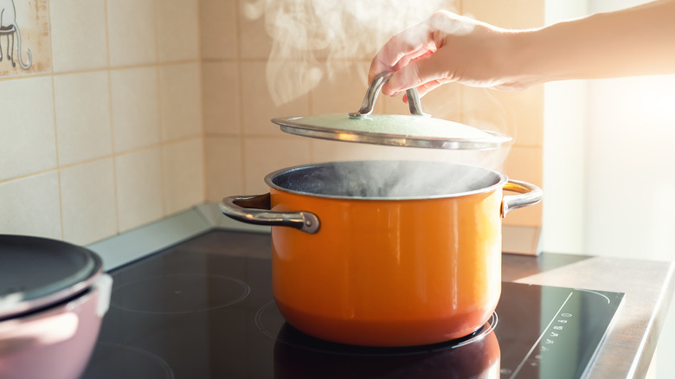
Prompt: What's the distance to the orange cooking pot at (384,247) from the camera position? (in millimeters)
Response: About 940mm.

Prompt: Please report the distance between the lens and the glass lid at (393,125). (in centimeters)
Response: Roughly 96.9cm from the viewpoint.

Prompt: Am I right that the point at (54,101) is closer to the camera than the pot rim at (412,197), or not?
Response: no

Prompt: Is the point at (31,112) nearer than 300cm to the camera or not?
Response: yes

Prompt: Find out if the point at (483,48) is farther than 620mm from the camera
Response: yes

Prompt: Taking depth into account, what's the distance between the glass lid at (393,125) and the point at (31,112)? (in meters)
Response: That's roughly 0.421m.

